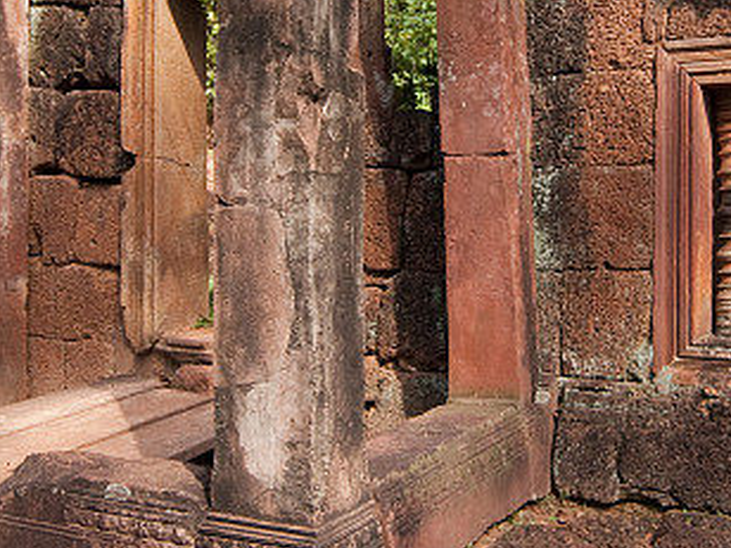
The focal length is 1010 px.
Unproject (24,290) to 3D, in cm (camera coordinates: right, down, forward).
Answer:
(-226, 9, 719)

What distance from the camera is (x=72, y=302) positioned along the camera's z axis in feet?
23.2

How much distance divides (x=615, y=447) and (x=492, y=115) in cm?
167

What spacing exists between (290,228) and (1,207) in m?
4.36

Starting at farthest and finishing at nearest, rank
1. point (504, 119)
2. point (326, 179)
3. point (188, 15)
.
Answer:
point (188, 15), point (504, 119), point (326, 179)

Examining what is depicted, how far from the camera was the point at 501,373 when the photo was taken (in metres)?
4.81

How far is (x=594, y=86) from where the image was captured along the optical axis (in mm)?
4799

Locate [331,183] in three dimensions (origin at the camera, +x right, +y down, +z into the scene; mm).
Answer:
(-101, -293, 3257)

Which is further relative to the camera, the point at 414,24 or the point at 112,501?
the point at 414,24

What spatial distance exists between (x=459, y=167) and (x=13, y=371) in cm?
377

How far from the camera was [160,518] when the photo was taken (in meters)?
3.64

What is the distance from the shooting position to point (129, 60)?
267 inches

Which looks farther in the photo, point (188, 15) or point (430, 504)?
point (188, 15)

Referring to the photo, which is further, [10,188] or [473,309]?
[10,188]

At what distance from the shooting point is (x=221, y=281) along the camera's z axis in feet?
11.0

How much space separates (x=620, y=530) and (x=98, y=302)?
3.90 meters

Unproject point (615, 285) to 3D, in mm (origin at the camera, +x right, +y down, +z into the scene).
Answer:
(1214, 56, 4791)

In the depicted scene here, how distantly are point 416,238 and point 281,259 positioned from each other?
243cm

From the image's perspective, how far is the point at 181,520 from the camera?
359 cm

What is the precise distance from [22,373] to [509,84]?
4.20 metres

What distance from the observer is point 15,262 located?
23.3 feet

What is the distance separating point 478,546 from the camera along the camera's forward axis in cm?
431

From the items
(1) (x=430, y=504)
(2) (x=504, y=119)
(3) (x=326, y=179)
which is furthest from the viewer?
(2) (x=504, y=119)
